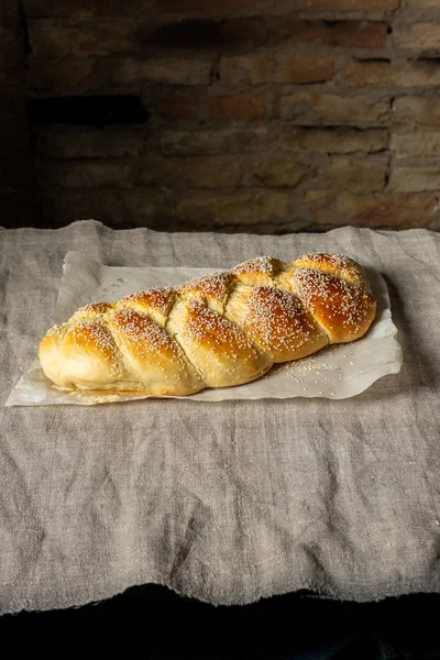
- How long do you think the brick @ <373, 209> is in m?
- Roughly 0.2 meters.
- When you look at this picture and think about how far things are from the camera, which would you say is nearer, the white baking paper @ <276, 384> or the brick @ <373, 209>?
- The white baking paper.
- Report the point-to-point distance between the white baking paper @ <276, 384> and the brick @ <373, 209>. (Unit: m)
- Roughly 0.9 meters.
